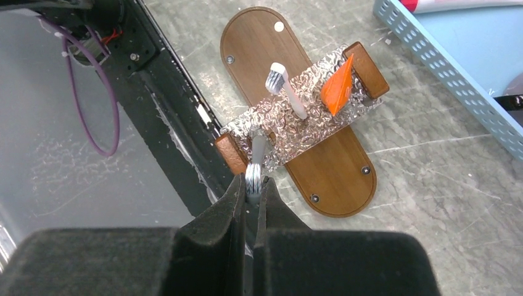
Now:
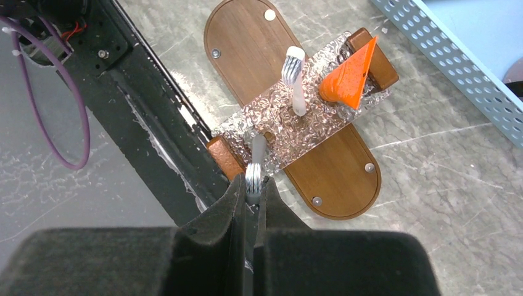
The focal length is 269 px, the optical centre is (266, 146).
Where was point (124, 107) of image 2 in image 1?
[149, 104]
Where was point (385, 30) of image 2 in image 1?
[388, 41]
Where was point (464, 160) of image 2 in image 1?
[461, 169]
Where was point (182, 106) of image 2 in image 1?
[200, 105]
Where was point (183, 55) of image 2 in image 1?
[202, 59]
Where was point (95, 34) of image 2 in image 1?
[129, 40]
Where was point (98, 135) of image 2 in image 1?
[126, 127]
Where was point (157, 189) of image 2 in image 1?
[174, 178]
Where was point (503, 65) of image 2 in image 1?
[503, 80]
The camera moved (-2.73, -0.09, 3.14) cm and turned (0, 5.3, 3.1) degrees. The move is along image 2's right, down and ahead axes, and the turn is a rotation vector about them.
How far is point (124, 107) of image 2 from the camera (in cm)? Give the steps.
Match in image 1: (149, 104)
Lens distortion: small
Corrected for the turn = (149, 104) rotated by (0, -5.3, -3.1) degrees = (116, 109)
Shift in x = 116 - 124 = -8 px, too small to triangulate
Depth ≈ 37.6 cm
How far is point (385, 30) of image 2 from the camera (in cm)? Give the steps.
Match in image 1: (388, 41)
Lens distortion: small
Corrected for the turn = (388, 41) rotated by (0, -5.3, -3.1) degrees = (354, 39)
Shift in x = 354 - 385 = -31 px
Pixels from centre = 354 - 266 = 88 px
Depth = (focal length · move right - pixels from centre · move ahead) / shift = (269 · (-2.73) - 88 · 3.14) / (-31) = (-734.37 - 276.32) / (-31) = -1010.69 / (-31) = 32.6 cm
